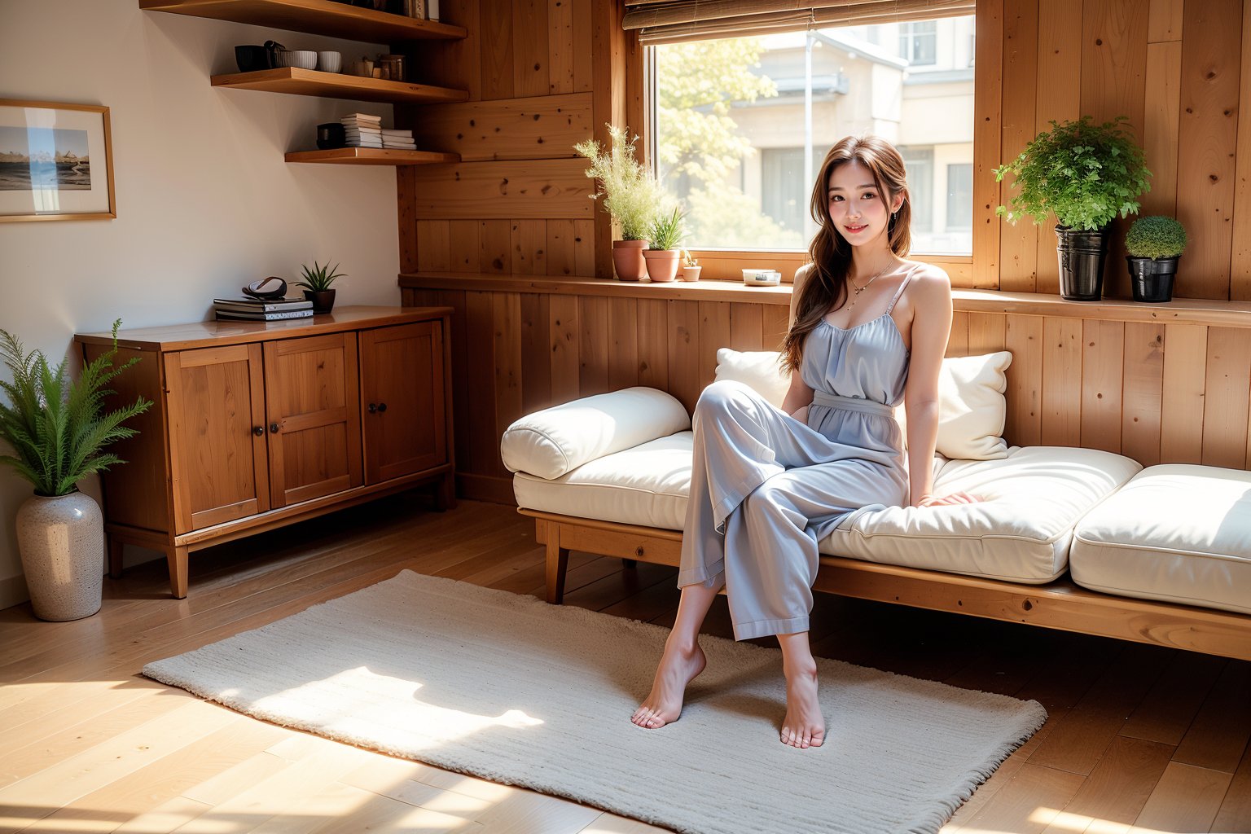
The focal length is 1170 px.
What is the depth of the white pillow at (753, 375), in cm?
364.6
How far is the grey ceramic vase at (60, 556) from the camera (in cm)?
338.5
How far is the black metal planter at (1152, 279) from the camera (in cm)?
313.5
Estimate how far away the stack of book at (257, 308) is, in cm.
399.2
